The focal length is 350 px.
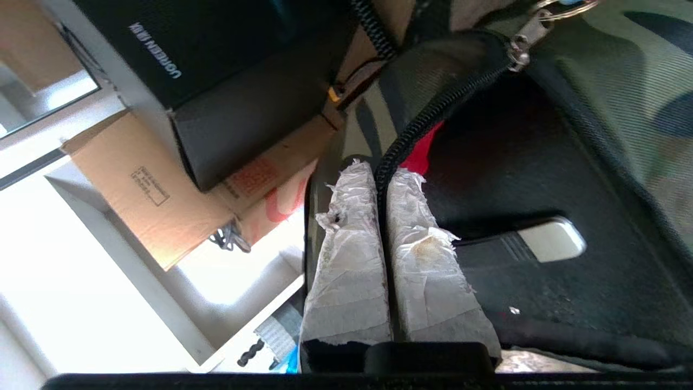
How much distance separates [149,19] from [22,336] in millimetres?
1080

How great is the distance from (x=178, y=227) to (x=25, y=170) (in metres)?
0.53

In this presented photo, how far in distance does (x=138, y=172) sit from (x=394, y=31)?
428 mm

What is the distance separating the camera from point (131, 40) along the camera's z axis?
30.3 centimetres

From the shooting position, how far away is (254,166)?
0.57 meters

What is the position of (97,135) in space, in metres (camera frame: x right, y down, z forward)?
(-0.387, -0.097, 0.537)

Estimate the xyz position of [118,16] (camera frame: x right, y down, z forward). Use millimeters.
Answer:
(-202, -160, 304)

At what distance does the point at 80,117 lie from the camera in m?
0.73

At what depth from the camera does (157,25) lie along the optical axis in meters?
0.31

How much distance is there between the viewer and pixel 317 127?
2.048ft

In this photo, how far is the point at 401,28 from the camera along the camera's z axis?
38.5 centimetres

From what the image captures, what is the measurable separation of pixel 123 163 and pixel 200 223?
152 millimetres

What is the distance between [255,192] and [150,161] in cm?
16.8

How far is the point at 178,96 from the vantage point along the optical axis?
0.30 metres

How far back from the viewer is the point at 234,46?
0.33 meters

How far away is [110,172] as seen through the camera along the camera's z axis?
527 mm

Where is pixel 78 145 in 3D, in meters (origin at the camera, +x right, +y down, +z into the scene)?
(-0.410, -0.081, 0.528)

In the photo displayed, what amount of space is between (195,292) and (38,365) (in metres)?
0.43
